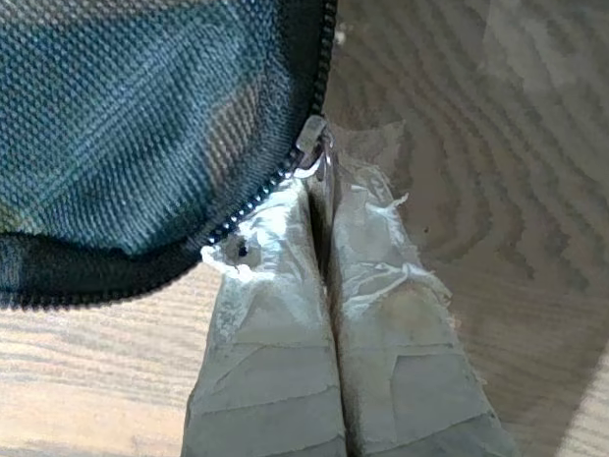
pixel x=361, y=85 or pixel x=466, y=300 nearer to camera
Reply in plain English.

Between pixel x=361, y=85 and pixel x=466, y=300, the lens is nearest to pixel x=361, y=85.

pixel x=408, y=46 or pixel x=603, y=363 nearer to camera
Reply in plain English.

Between pixel x=408, y=46 and pixel x=603, y=363, the lens is nearest to pixel x=408, y=46.

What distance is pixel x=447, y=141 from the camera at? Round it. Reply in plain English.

Along the camera's viewing axis, pixel x=447, y=141 is 31 centimeters out.

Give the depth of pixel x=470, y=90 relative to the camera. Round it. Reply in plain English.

Seen from the camera, pixel x=470, y=90 lies at a depth of 29 centimeters.

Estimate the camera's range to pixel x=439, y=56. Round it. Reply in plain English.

Relative to the camera, pixel x=439, y=56 sits at a depth of 29 centimeters.

